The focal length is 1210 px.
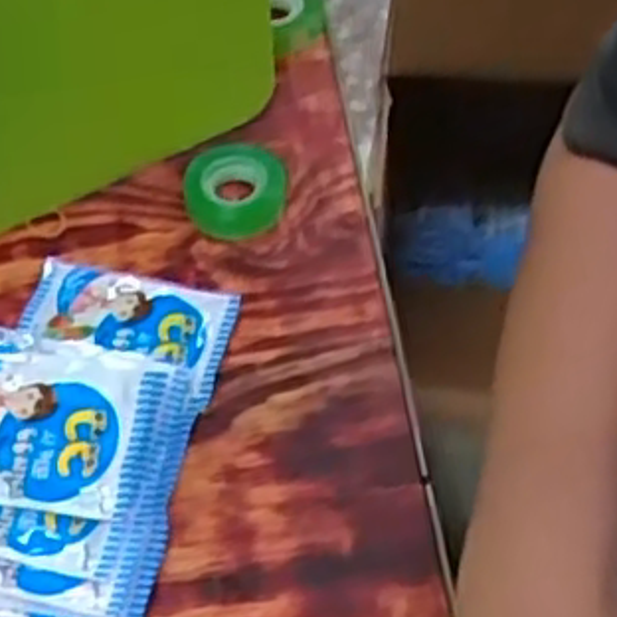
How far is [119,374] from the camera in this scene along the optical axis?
529 millimetres

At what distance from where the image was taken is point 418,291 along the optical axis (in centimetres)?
96.0

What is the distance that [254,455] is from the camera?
0.557 meters

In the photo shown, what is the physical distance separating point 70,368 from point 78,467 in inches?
2.16

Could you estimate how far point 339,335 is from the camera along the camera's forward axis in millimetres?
595

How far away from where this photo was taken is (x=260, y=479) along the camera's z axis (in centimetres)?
54.6

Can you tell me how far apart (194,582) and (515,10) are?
15.73 inches

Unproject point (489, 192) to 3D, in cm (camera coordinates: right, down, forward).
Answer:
(14.9, -9.5, 102.4)

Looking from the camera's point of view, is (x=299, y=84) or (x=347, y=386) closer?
(x=347, y=386)

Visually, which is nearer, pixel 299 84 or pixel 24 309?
pixel 24 309

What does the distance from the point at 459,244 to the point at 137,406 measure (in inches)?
19.63

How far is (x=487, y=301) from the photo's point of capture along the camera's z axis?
95.5cm

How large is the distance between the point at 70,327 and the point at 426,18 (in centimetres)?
28.6

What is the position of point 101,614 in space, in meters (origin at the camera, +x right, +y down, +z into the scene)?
(-0.085, 0.126, 0.488)

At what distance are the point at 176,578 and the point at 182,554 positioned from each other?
1.1cm

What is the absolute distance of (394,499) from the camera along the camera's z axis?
54.0cm

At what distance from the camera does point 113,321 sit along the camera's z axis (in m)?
0.594

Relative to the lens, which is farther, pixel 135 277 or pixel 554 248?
pixel 135 277

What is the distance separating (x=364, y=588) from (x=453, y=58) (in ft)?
1.168

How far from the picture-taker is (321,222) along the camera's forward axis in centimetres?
63.3

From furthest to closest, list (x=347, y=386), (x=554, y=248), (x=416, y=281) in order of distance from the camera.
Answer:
(x=416, y=281) → (x=347, y=386) → (x=554, y=248)

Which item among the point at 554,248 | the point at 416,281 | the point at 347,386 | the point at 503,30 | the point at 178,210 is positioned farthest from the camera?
the point at 416,281

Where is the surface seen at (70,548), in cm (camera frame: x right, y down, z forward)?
(-9.9, 10.0, 49.4)
